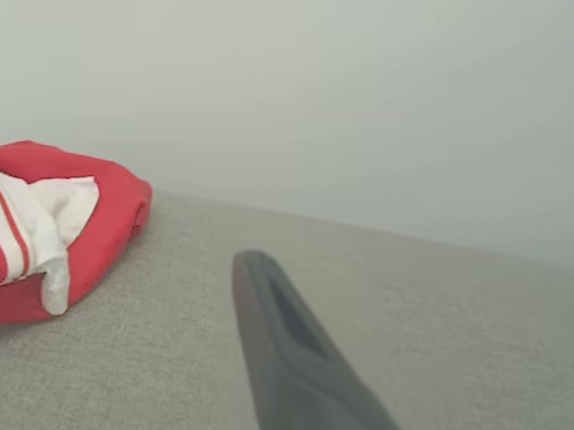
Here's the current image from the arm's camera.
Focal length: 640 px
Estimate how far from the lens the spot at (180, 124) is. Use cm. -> 70.1 centimeters
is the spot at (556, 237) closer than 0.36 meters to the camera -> No
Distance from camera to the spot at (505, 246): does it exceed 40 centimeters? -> Yes
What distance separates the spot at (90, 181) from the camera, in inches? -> 16.3 inches
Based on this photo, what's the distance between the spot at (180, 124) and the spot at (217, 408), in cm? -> 45.8 centimeters
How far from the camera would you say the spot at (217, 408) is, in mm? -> 293 millimeters
